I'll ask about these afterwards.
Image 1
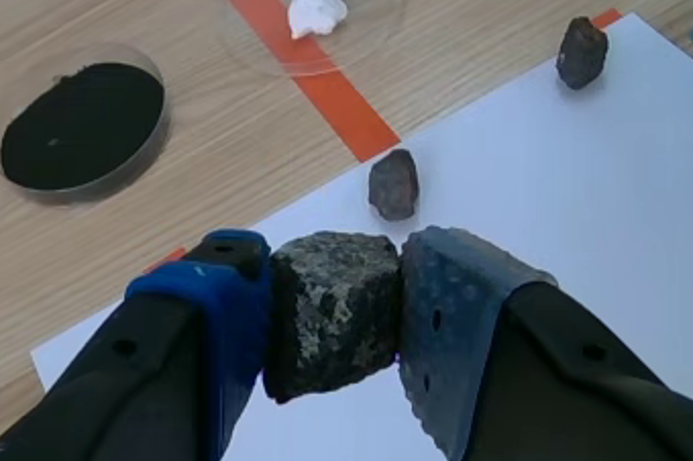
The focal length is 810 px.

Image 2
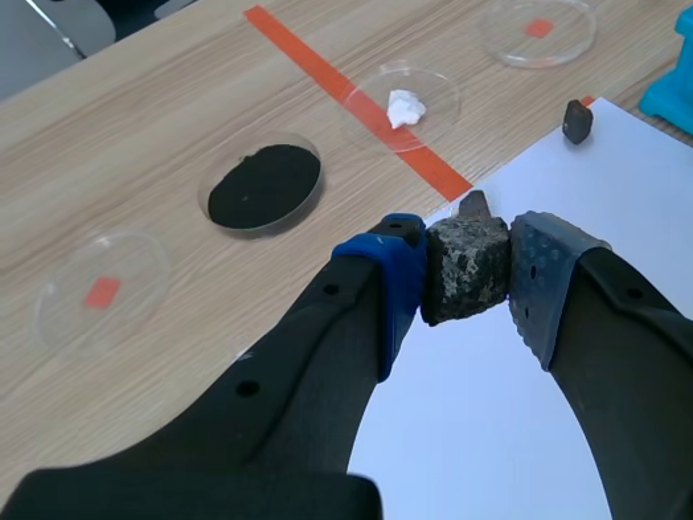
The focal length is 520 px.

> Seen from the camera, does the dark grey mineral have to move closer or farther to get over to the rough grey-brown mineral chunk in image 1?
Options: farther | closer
closer
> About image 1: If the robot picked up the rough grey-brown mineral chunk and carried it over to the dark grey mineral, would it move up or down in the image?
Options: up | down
up
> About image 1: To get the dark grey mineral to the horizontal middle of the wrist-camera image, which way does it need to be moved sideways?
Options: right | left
left
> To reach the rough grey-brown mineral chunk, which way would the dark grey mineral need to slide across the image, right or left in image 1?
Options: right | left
left
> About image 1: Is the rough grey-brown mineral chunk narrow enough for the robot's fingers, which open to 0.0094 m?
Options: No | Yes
No
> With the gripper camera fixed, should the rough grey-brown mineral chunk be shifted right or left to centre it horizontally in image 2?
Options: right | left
left
